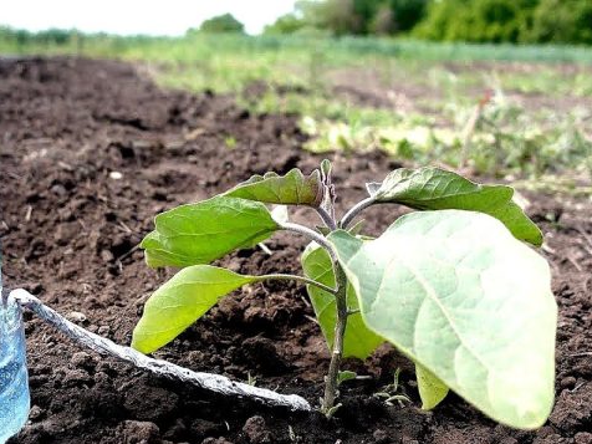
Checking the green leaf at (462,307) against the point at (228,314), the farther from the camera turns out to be the point at (228,314).
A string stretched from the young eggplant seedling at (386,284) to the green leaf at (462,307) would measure 3 cm.
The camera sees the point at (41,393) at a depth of 51 cm.
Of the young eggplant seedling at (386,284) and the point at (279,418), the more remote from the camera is the point at (279,418).
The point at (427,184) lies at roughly 45 cm from the camera.
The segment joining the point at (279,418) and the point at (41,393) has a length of 12 cm.
